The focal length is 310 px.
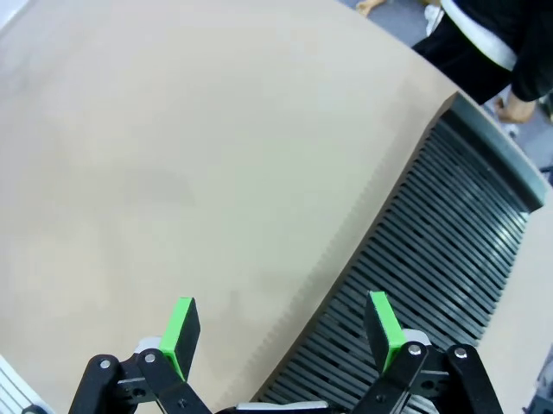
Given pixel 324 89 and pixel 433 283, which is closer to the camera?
pixel 433 283

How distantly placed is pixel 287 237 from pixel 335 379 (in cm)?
13.7

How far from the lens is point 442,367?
0.09 m

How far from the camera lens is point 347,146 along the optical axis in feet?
1.00

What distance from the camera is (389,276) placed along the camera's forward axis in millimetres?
269

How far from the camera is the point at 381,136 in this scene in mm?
312

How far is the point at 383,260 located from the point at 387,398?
0.20 m

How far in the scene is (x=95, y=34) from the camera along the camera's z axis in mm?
294

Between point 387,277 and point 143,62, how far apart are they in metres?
0.34

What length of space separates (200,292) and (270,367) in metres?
0.09

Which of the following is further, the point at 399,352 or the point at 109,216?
the point at 109,216

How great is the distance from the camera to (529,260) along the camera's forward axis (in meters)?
0.31

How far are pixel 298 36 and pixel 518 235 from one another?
0.35 m

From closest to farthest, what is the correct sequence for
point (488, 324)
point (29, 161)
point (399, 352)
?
1. point (399, 352)
2. point (29, 161)
3. point (488, 324)

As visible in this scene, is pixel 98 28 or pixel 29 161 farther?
pixel 98 28

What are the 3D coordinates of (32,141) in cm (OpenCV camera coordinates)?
(-27.4, -8.0, 26.3)

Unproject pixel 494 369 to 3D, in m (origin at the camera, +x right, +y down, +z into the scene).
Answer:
(0.257, 0.187, 0.278)

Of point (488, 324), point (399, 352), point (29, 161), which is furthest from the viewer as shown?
point (488, 324)

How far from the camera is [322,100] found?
311 mm

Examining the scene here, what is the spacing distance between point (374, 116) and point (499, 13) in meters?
0.37

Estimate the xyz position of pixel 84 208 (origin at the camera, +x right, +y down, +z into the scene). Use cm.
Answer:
(-18.8, -0.5, 26.1)

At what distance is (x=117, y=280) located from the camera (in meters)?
0.26

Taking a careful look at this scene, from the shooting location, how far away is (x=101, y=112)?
27.9cm
